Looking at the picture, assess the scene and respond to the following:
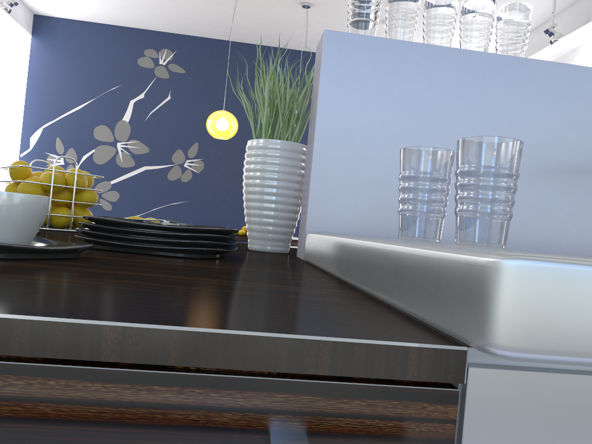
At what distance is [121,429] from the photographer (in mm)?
262

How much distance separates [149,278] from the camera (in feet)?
1.50

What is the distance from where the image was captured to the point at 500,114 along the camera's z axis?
1.03 metres

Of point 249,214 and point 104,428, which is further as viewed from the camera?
point 249,214

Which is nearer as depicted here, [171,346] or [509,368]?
[171,346]

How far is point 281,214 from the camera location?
1118 mm

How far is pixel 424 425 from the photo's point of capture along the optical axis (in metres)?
0.28

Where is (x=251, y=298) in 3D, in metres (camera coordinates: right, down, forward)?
(-0.03, 0.06, 0.39)

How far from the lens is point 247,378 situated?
0.88ft

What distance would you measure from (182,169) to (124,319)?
716 centimetres

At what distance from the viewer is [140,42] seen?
716 cm

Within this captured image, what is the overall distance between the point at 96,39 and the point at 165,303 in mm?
7710

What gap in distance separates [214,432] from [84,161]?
24.4ft

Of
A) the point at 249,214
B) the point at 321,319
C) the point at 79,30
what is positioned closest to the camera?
the point at 321,319

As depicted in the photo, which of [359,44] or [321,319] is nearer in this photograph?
[321,319]

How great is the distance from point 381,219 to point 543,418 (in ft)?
2.37

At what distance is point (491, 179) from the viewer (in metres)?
0.55

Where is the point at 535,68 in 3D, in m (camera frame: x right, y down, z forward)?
(0.48, -0.31, 1.04)

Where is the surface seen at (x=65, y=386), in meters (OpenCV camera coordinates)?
(-0.12, 0.08, 0.26)

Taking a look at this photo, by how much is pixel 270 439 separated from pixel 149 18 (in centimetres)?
734

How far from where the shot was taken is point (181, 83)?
23.7 ft

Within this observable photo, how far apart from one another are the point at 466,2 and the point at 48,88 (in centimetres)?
716

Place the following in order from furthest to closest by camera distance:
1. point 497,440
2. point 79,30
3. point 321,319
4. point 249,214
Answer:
point 79,30 → point 249,214 → point 321,319 → point 497,440
